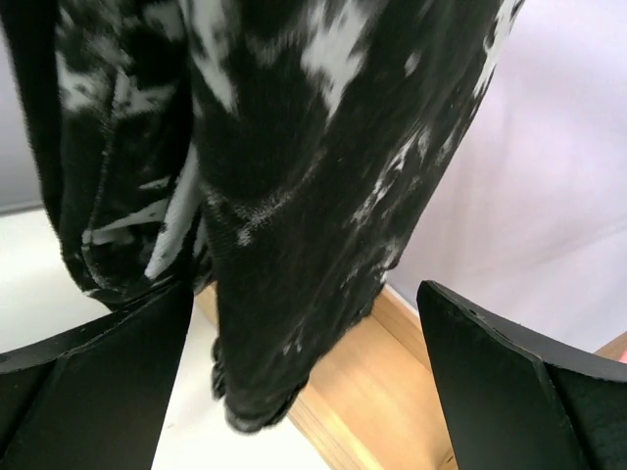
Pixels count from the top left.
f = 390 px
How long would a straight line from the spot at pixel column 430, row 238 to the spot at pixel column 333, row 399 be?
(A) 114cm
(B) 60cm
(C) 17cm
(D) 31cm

D

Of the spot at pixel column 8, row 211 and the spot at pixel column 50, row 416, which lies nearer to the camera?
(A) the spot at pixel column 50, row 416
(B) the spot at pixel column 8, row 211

A

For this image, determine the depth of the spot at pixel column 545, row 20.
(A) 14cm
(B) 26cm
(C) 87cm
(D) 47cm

D

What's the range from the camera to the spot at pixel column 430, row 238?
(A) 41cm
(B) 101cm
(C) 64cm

C

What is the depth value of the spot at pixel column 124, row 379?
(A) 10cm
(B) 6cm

A

